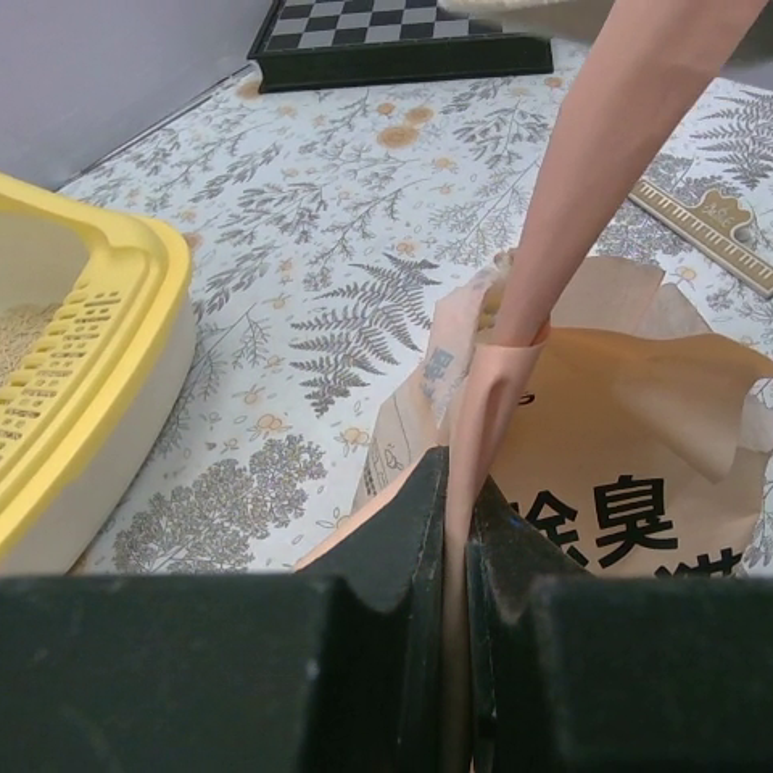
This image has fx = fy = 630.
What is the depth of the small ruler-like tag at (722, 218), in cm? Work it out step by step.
Physical size ≈ 4.9 cm
Endpoints: (699, 250), (736, 199)
Size in pixels = √((736 − 699)² + (250 − 199)²) = 63 px
Distance = focal length × physical size ÷ size in pixels = 630 × 4.9 ÷ 63 = 49.0 cm
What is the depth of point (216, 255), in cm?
52.0
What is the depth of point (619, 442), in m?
0.159
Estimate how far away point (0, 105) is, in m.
0.566
